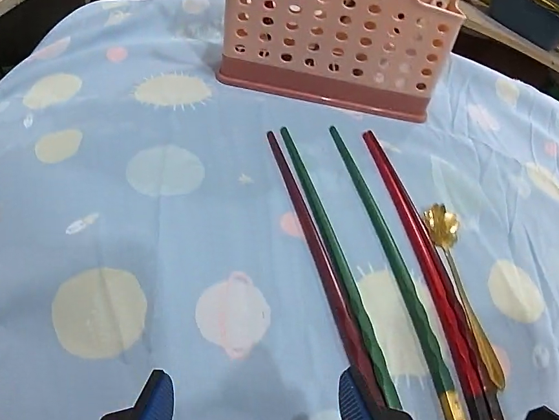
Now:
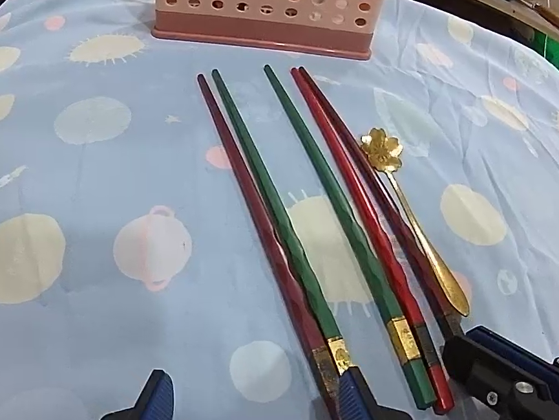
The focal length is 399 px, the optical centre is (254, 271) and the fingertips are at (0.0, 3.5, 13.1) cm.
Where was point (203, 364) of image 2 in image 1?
out of view
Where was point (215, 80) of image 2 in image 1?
[284, 139]
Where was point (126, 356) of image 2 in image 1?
[206, 419]
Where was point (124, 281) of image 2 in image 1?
[205, 345]
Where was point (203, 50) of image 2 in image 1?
[269, 102]
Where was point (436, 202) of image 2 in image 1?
[484, 279]
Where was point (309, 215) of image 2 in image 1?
[375, 289]
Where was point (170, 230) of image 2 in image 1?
[250, 298]
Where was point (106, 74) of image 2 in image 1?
[175, 121]
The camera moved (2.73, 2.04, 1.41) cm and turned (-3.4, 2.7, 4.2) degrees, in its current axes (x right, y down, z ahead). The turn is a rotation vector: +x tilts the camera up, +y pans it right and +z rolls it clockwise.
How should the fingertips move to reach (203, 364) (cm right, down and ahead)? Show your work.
Same point in image 1: out of view, so can't triangulate
Depth ≈ 14.7 cm
Right of the camera = (x - centre x) × depth / focal length = (203 - 254) × 14.7 / 399 = -1.9 cm
Down from the camera = (y - centre y) × depth / focal length = (364 - 271) × 14.7 / 399 = 3.4 cm
Offset = (right, down, depth) - fingertips = (-1.9, 3.4, 14.7) - (0.0, 3.5, 13.1) = (-1.9, -0.1, 1.6) cm
Between the fingers? no
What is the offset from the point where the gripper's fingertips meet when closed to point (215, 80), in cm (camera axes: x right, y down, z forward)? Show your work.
Same point in image 1: (284, 139)
Lens distortion: too large to triangulate
Depth ≈ 24.6 cm
Right of the camera ≈ -2.6 cm
Down from the camera ≈ -12.9 cm
Offset = (right, down, depth) - fingertips = (-2.6, -12.9, 24.6) - (0.0, 3.5, 13.1) = (-2.6, -16.4, 11.5) cm
Between the fingers? no
